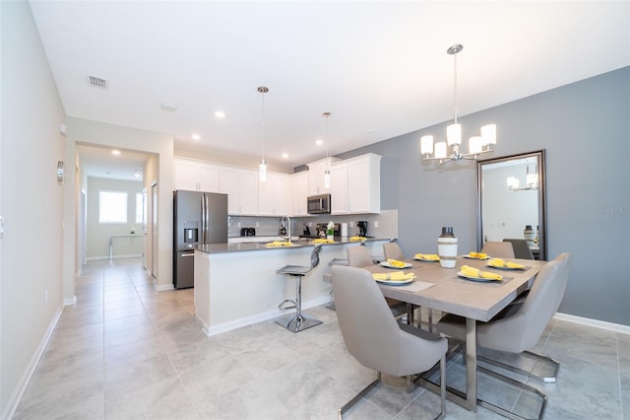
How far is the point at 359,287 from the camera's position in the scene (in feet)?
4.58

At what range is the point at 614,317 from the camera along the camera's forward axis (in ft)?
9.25

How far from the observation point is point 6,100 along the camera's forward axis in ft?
5.22

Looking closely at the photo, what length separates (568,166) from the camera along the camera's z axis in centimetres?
311

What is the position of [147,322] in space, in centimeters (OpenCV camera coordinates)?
(-196, 131, 315)

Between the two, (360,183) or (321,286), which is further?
(360,183)

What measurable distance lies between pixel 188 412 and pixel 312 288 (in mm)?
2223

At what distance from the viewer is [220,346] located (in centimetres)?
255

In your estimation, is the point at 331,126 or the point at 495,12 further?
the point at 331,126

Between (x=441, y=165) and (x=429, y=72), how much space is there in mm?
1774

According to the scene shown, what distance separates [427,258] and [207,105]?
3277 mm

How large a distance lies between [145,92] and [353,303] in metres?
3.38

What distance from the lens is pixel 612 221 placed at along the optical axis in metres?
2.82

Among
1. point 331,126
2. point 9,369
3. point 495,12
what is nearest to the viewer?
point 9,369

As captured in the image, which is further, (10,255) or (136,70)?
(136,70)

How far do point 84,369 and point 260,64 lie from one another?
3043 mm

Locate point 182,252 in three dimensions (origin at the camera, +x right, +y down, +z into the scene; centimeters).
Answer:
(-229, 74, 467)

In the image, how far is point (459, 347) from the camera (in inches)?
94.7

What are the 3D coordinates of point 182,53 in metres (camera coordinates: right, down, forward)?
(-1.22, -1.44, 2.48)

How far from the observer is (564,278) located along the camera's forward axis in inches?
73.7

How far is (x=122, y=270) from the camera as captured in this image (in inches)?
258

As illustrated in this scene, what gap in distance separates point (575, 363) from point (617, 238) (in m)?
1.51

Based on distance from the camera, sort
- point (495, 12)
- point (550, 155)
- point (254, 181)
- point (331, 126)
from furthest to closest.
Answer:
point (254, 181) > point (331, 126) > point (550, 155) > point (495, 12)
